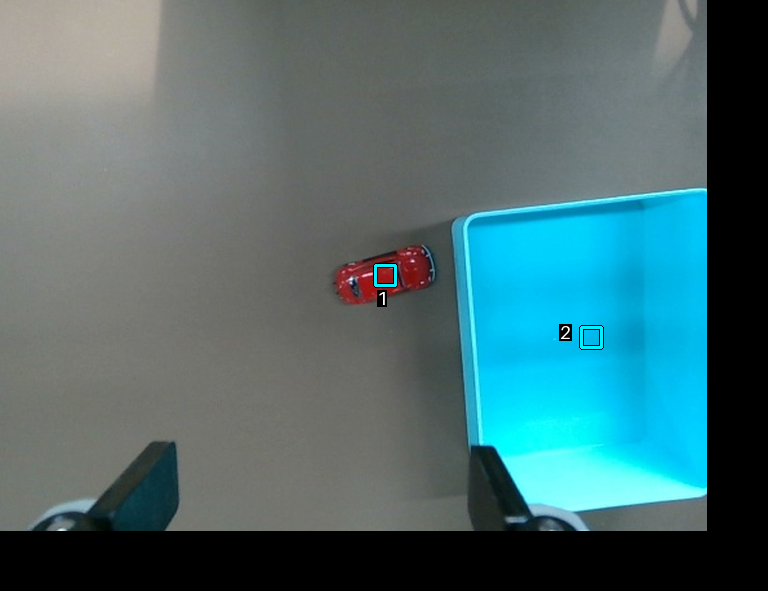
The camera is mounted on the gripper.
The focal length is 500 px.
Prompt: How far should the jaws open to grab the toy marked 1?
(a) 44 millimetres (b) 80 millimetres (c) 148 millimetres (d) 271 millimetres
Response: (a) 44 millimetres

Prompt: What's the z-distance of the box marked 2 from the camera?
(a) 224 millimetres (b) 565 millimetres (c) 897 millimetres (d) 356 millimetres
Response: (b) 565 millimetres

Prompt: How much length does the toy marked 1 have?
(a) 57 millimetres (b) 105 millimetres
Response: (b) 105 millimetres

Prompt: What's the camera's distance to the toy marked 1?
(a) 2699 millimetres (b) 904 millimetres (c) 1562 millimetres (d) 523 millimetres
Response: (d) 523 millimetres

